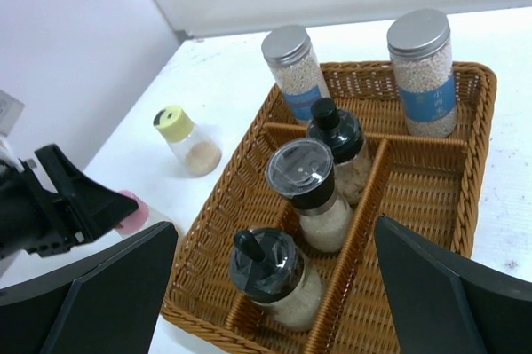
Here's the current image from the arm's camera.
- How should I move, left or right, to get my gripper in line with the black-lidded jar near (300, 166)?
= right
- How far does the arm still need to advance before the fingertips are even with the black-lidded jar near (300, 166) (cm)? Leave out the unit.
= 13.1
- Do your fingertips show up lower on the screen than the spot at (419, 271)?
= no
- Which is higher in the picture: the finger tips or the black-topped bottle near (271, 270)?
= the finger tips
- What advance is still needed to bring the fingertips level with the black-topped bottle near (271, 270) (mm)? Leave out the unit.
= 48
